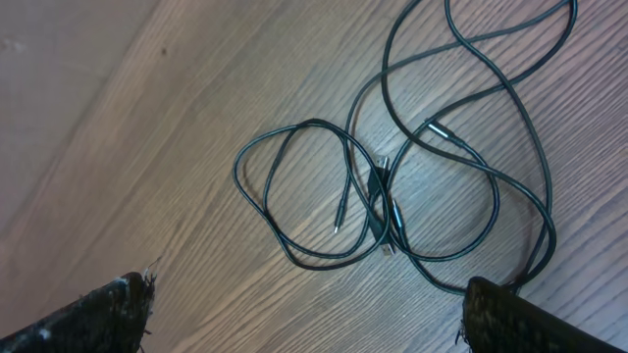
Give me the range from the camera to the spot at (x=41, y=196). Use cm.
Maybe 53.7 centimetres.
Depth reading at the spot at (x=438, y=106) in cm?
31.3 centimetres or so.
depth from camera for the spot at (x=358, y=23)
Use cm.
Maybe 34.4 centimetres.
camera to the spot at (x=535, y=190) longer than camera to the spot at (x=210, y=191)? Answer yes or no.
no
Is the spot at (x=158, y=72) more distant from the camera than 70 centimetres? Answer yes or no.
no
